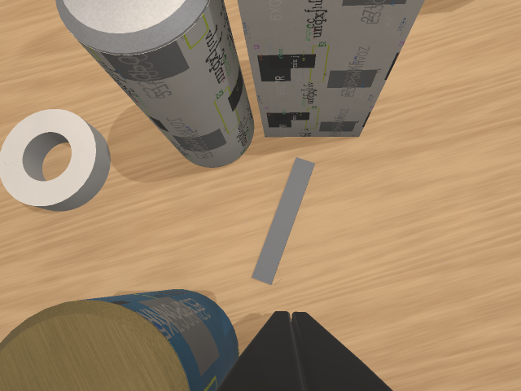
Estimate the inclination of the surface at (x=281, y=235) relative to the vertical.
90 degrees
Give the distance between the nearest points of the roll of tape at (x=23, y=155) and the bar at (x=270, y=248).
11.3 cm
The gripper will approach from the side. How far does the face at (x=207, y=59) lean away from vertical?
0 degrees
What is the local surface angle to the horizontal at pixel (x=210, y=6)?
89 degrees
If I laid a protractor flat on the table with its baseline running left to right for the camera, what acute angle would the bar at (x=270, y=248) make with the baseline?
69 degrees
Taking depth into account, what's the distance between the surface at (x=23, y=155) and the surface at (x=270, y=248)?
16.5 cm
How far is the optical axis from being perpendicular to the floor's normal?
77 degrees
